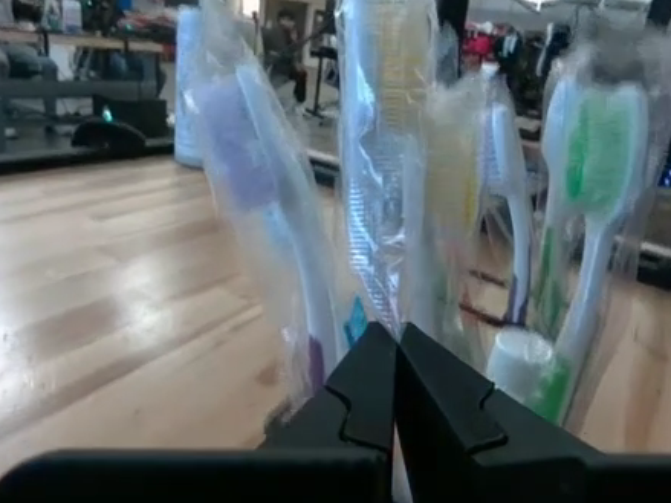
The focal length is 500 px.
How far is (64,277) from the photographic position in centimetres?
39.3

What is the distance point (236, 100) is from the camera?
115mm

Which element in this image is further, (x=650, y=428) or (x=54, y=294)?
(x=54, y=294)

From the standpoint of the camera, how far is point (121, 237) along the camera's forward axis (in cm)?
48.1

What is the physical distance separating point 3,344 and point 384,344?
309mm

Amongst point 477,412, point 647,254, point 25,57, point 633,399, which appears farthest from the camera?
point 25,57

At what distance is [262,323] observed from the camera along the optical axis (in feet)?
1.231

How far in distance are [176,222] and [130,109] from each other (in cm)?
358.4

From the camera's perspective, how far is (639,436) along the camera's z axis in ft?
1.025

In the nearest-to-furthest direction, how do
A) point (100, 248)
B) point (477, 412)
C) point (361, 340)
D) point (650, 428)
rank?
point (477, 412)
point (361, 340)
point (650, 428)
point (100, 248)

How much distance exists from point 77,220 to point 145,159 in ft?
0.912

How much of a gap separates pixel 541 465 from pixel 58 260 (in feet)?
1.489

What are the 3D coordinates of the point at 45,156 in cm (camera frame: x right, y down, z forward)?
(-37.4, -12.2, 64.1)

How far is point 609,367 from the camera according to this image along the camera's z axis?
38.7 cm

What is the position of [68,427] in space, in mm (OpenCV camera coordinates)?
(-138, 91, 254)

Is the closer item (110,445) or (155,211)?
(110,445)

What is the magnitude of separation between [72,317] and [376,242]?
30.7cm

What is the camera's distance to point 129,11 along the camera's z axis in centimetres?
412.8

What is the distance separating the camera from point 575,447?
5.5 cm

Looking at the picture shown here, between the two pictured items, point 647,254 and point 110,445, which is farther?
point 647,254

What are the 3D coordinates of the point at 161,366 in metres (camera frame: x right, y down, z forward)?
(-0.109, 0.072, 0.310)

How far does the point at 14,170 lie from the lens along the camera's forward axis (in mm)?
608

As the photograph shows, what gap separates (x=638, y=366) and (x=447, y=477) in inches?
16.07
